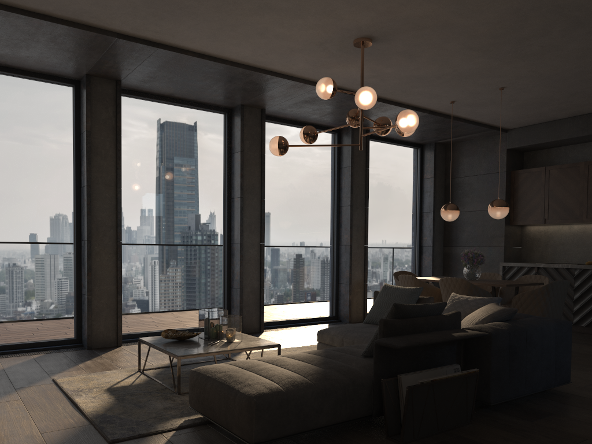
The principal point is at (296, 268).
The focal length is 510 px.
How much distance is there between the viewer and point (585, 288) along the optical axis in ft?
23.2

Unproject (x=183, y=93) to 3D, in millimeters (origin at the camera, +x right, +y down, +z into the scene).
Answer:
(-1368, -2128, 6212)

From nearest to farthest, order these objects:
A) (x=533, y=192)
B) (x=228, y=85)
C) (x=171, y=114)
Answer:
(x=228, y=85) → (x=171, y=114) → (x=533, y=192)

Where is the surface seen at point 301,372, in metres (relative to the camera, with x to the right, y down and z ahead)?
(0.03, 0.64, 3.15)

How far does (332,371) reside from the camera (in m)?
3.22

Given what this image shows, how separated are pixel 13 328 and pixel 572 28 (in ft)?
20.2

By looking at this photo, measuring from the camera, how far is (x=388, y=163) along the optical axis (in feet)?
28.3

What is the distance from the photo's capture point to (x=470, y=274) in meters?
6.29

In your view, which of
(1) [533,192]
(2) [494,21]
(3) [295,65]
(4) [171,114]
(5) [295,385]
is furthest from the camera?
(1) [533,192]

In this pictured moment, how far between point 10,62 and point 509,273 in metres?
7.20

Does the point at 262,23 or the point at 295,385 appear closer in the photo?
the point at 295,385

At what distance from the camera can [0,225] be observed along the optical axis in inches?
212

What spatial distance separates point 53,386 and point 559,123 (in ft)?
24.0

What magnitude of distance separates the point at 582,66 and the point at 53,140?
5.70 m

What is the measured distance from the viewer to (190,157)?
21.6 feet

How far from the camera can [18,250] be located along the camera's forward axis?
5479 millimetres

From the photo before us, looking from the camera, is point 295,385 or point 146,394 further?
point 146,394

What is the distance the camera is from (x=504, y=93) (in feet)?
20.5

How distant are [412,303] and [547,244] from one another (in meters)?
4.31

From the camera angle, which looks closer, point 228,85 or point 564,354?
point 564,354

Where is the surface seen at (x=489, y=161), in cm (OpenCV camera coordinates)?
(317, -176, 835)

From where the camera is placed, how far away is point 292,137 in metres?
7.48

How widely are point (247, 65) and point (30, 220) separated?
287cm
